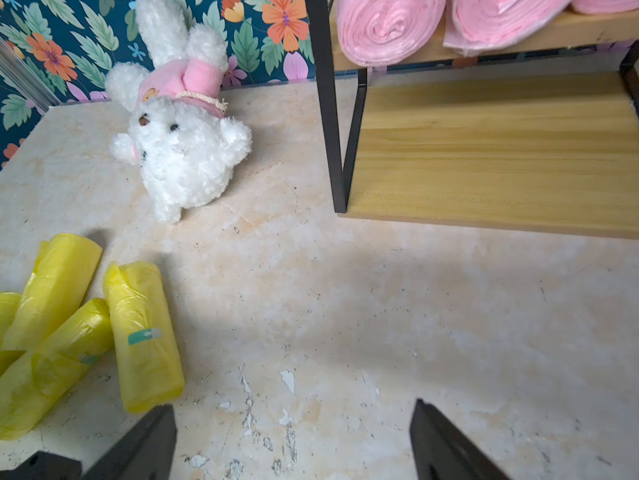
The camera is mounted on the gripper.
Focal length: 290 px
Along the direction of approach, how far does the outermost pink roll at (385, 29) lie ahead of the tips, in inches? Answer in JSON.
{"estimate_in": 4.3}

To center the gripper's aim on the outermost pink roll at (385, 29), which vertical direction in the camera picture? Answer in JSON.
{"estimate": "up"}

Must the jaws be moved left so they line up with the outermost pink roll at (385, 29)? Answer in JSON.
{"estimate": false}

